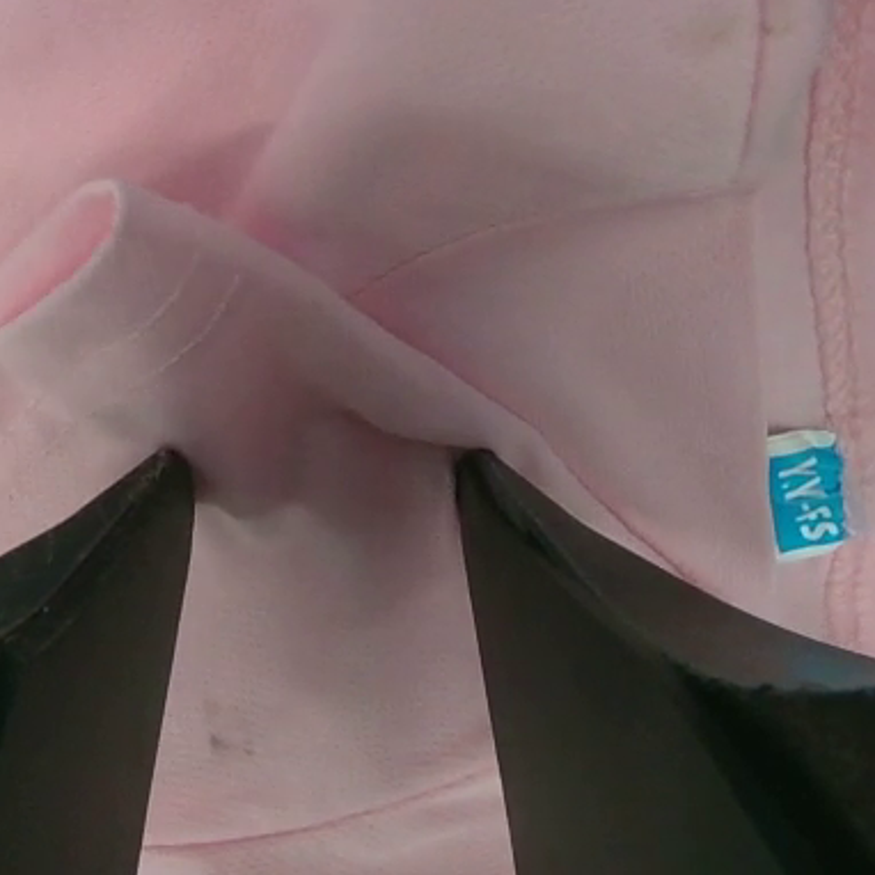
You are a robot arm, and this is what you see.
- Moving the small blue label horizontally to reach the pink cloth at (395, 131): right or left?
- left
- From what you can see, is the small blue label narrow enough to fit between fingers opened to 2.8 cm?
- yes
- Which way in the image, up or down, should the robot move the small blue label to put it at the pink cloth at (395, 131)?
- up
